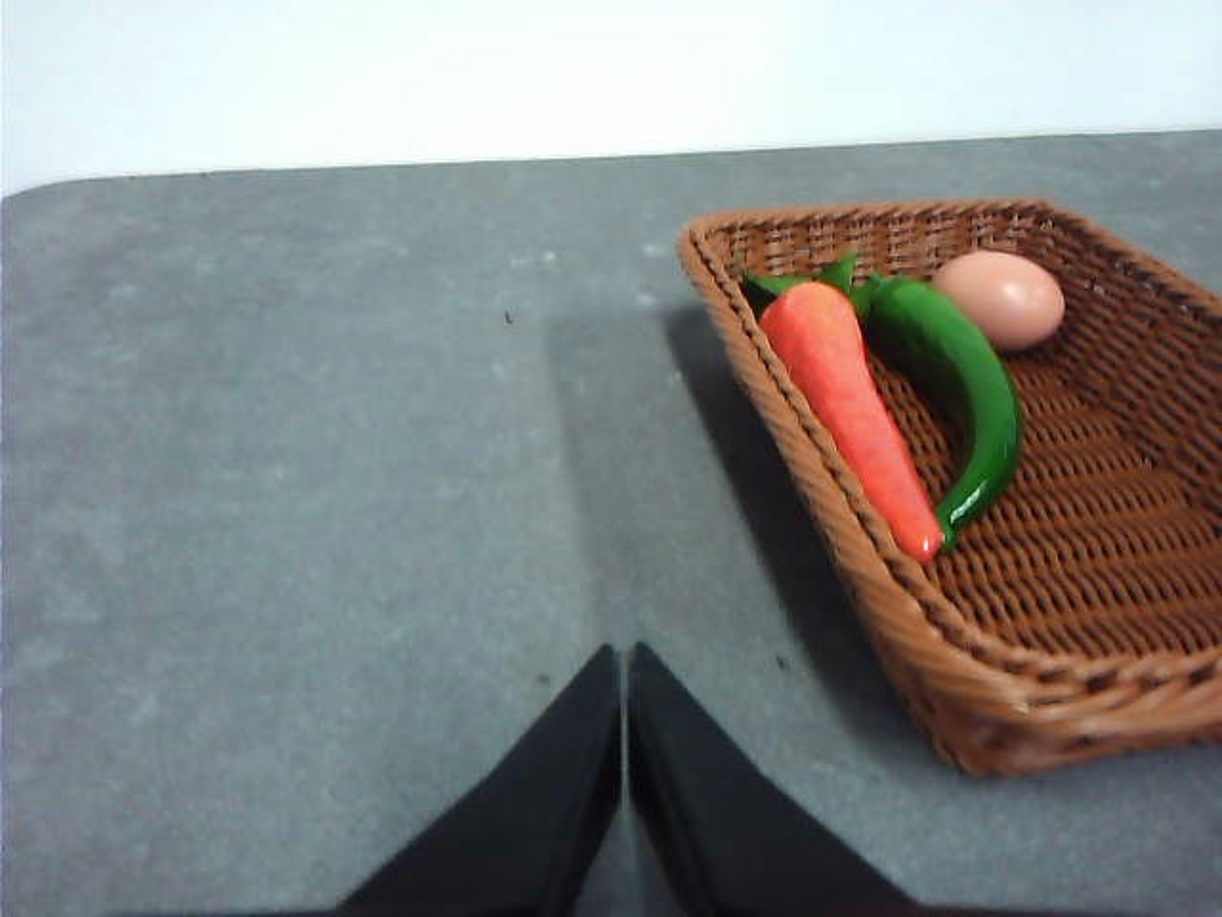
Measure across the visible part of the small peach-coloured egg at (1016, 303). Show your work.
Actual size ≈ 5.3 cm
Edge pixels: (967, 254), (1050, 337)
Size in the image = sqrt((1050 - 967)^2 + (337 - 254)^2) = 117 px
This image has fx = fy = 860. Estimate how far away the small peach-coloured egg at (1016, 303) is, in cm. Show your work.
Depth = focal length * actual size / size in the image = 860 * 5.3 / 117 = 39.0 cm
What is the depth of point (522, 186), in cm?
65.9
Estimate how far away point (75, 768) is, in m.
0.241
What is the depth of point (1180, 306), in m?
0.351
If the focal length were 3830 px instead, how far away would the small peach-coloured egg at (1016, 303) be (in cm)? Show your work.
Depth = focal length * actual size / size in the image = 3830 * 5.3 / 117 = 173.5 cm
